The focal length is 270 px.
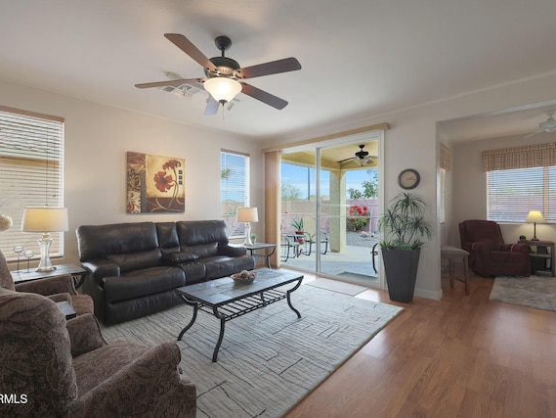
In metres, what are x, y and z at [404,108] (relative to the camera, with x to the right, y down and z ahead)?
(1.75, -1.40, 3.81)

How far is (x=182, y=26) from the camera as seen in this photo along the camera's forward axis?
2047 mm

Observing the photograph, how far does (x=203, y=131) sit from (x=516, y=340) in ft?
15.9

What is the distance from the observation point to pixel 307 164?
5173mm

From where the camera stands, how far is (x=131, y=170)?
379 centimetres

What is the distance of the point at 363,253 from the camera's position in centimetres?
450

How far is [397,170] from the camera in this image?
393cm

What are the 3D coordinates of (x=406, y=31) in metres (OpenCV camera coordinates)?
(1.02, -1.40, 2.16)

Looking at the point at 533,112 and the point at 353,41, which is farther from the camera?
the point at 533,112

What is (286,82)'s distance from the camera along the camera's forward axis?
9.82 feet

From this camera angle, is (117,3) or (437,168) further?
(437,168)

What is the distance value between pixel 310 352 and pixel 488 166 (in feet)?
18.1

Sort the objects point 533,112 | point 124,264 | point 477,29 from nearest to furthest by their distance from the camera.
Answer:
point 477,29, point 124,264, point 533,112

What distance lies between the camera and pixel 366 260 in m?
4.47

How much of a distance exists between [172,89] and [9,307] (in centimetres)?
256

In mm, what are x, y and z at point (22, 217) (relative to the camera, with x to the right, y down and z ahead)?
(-2756, 96, 2808)

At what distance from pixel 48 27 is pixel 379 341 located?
3.81 m

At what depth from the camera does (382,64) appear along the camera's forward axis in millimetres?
2640

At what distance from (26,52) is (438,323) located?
4.77 meters

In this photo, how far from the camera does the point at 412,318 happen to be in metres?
3.03

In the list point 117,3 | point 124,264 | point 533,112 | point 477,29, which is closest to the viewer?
point 117,3

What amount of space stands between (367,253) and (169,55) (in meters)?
3.82
